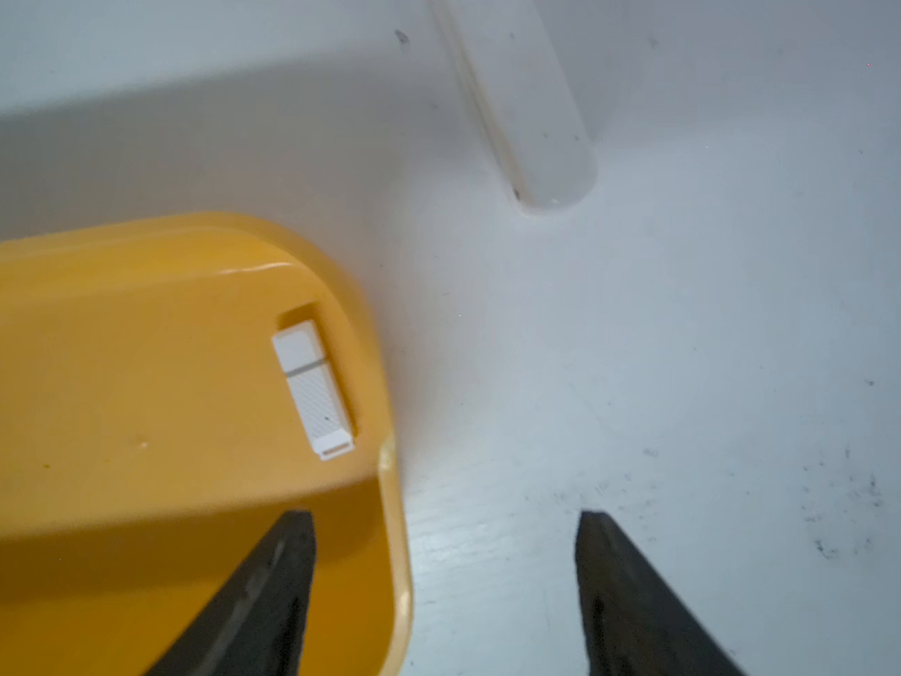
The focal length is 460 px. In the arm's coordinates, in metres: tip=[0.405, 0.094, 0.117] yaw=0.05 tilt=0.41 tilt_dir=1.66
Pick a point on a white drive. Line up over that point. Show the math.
White drive: at (314, 390)
Where the gripper would land: (438, 385)
Error right in the image ≈ -0.052 m
Error up in the image ≈ -0.001 m
Image right, in the arm's axes = (cos(yaw), sin(yaw)) = (cos(0.05), sin(0.05)) = (0.999, 0.050)
Image up, in the arm's axes = (-sin(yaw), cos(yaw)) = (-0.050, 0.999)
Move = error right × image right + error up × image up = -0.052 × (0.999, 0.050) + (-0.001) × (-0.050, 0.999) = (-0.052, -0.004) m
New position = tip + move = (0.405, 0.094) + (-0.052, -0.004) = (0.353, 0.090) m
Length of the move = √((-0.052)² + (-0.004)²) = 0.052 m
Lined up already (within 0.02 m)? 0.052 ≥ 0.02, so no
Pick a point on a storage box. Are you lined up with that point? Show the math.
Storage box: at (58, 420)
Where the gripper would land: (438, 385)
Error right in the image ≈ -0.168 m
Error up in the image ≈ -0.017 m
Image right, in the arm's axes = (cos(yaw), sin(yaw)) = (cos(0.05), sin(0.05)) = (0.999, 0.050)
Image up, in the arm's axes = (-sin(yaw), cos(yaw)) = (-0.050, 0.999)
Move = error right × image right + error up × image up = -0.168 × (0.999, 0.050) + (-0.017) × (-0.050, 0.999) = (-0.167, -0.025) m
New position = tip + move = (0.405, 0.094) + (-0.167, -0.025) = (0.238, 0.069) m
Length of the move = √((-0.167)² + (-0.025)²) = 0.169 m
Lined up (within 0.02 m)? 0.169 ≥ 0.02, so no
